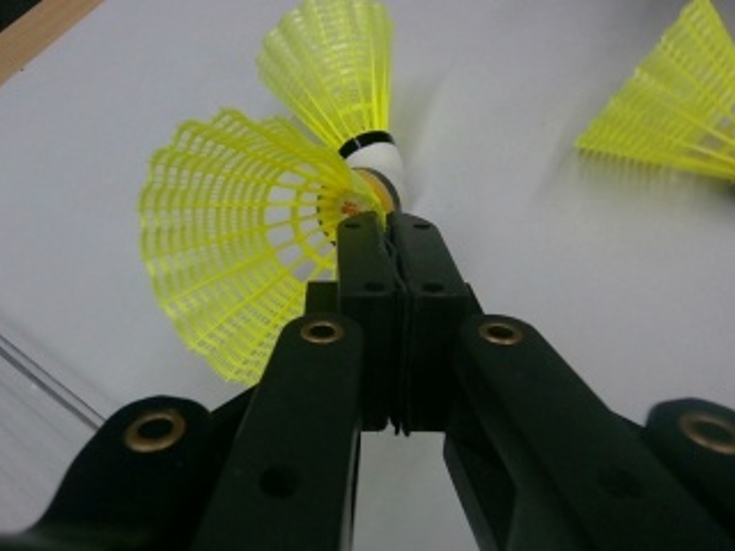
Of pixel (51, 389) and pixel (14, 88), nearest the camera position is pixel (51, 389).
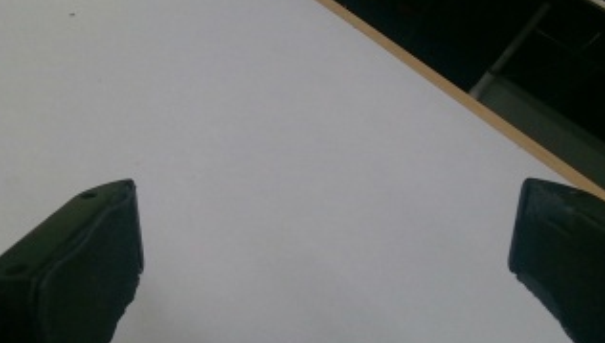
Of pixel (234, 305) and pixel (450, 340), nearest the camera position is pixel (234, 305).
